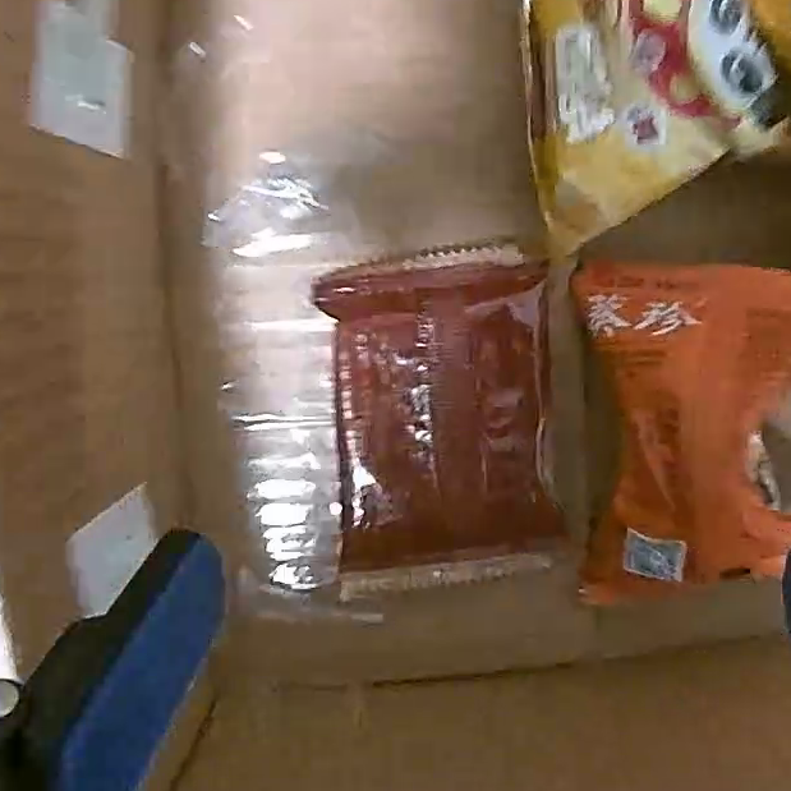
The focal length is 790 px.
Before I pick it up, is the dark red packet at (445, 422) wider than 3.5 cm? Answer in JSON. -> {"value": true}
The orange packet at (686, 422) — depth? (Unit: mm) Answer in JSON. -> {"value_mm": 190}
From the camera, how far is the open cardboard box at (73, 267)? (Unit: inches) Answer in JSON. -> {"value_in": 6}
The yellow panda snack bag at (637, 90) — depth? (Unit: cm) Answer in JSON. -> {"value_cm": 18}
